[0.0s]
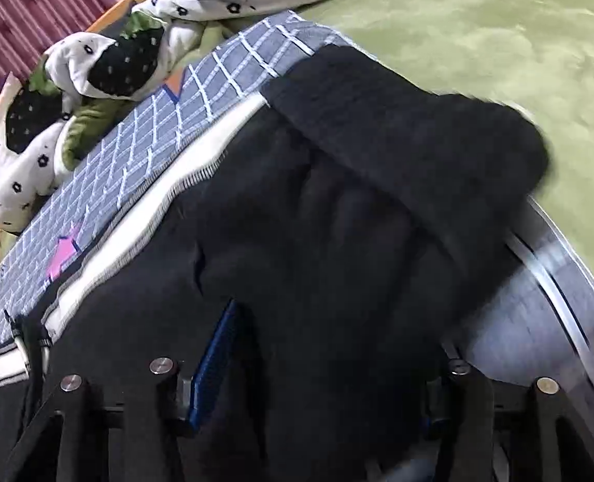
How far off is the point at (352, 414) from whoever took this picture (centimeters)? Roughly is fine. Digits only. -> 9
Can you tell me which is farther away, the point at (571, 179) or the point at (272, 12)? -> point at (272, 12)
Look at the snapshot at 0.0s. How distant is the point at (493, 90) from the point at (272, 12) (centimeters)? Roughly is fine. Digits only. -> 46
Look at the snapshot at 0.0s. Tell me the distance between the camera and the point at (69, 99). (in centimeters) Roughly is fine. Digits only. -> 48
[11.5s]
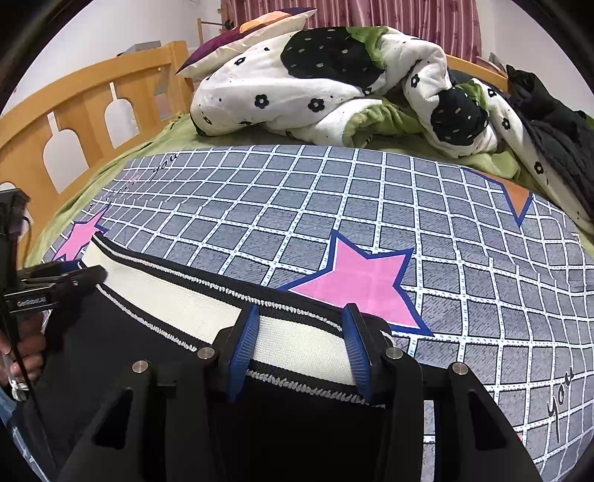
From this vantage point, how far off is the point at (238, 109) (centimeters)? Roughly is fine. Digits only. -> 35
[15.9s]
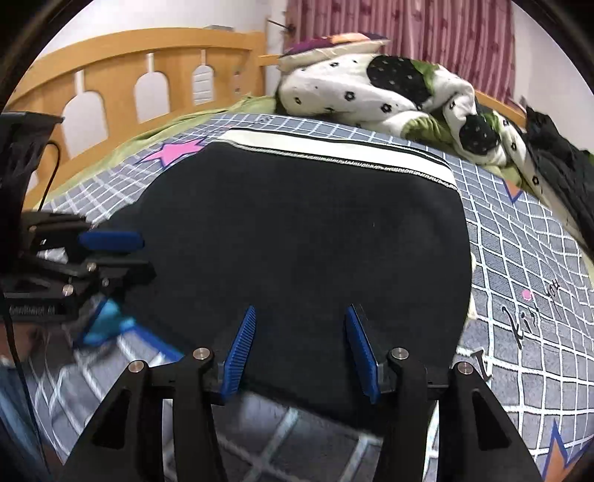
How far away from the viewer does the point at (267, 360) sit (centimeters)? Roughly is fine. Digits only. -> 11
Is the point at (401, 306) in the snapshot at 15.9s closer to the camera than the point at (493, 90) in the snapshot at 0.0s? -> Yes.
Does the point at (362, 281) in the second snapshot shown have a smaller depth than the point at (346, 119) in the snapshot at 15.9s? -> Yes.
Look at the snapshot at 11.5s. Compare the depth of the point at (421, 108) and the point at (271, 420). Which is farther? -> point at (421, 108)
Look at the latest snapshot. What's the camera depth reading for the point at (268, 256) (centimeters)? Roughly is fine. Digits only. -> 16
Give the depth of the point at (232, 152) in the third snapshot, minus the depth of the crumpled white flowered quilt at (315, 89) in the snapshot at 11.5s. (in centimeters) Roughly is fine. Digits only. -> -5
